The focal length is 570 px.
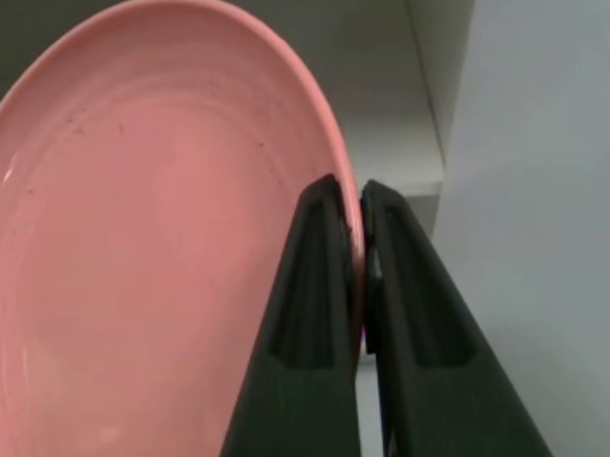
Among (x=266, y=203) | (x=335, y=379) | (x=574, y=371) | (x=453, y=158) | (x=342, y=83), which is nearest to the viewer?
(x=335, y=379)

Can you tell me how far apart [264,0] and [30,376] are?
54.2 cm

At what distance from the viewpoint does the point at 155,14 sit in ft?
0.501

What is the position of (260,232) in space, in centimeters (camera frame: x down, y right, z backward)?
(0.1, -1.1, -14.3)

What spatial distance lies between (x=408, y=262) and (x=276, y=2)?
590 millimetres

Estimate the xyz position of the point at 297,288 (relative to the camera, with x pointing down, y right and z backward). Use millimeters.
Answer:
(10, -1, -90)

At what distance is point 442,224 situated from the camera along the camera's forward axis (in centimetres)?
47.3

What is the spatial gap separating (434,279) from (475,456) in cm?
3.1

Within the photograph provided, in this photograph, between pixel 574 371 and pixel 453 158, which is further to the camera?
pixel 453 158

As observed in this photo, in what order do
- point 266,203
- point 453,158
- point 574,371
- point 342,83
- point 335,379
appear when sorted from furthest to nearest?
point 342,83
point 453,158
point 574,371
point 266,203
point 335,379

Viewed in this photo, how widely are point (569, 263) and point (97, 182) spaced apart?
0.717 feet

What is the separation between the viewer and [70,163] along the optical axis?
0.180m

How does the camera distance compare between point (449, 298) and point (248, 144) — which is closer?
point (449, 298)

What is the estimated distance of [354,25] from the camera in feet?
1.940

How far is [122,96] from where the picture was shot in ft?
0.551

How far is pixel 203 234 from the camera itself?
0.155 meters

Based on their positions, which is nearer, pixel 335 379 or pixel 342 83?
pixel 335 379

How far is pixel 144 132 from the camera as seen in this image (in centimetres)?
16.6

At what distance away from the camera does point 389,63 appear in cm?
55.0

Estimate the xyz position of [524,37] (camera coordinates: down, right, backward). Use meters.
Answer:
(-0.096, 0.109, -0.278)

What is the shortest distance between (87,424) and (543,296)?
9.53 inches

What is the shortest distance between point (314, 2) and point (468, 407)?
611 mm

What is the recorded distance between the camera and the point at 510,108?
1.010ft
